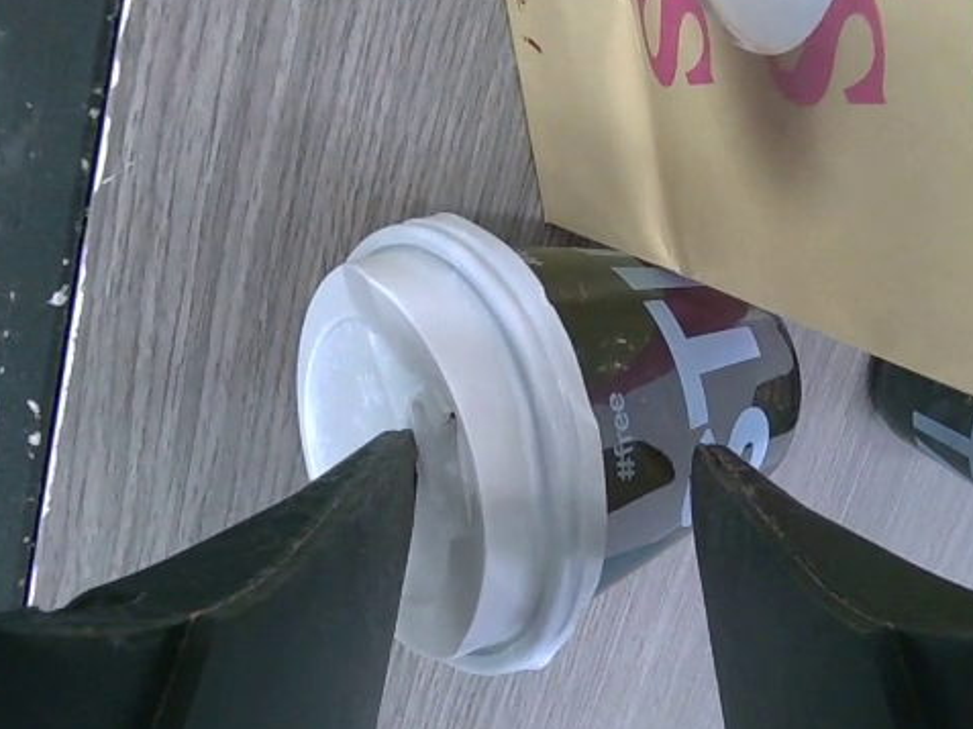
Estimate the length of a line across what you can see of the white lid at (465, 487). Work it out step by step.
Actual size ≈ 8.7 cm
Edges: (383, 232), (523, 667)
Size in the image = √((523 − 383)² + (667 − 232)²) = 457 px
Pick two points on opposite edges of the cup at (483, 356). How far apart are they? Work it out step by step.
Actual size ≈ 8.3 cm
Edges: (379, 233), (653, 555)
Size in the image = √((653 − 379)² + (555 − 233)²) = 423 px
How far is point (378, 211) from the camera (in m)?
0.18
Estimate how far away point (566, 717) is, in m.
0.28
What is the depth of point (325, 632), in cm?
9.6
